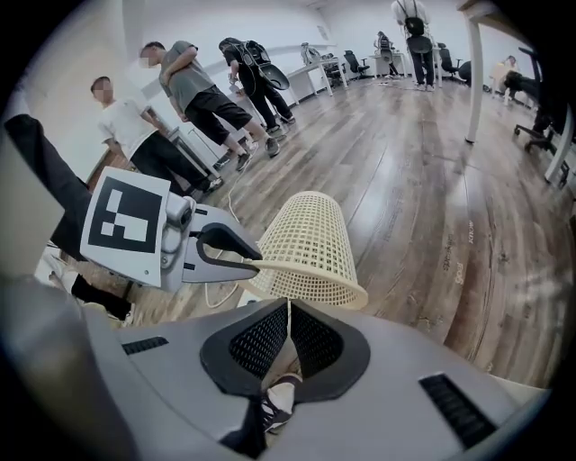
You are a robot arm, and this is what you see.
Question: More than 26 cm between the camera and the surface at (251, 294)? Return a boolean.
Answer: true

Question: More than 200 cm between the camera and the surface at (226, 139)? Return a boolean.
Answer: false

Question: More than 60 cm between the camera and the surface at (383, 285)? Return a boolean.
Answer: false

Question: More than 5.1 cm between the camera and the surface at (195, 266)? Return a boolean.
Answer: true

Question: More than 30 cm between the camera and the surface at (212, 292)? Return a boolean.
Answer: true

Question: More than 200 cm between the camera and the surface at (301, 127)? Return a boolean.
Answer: false

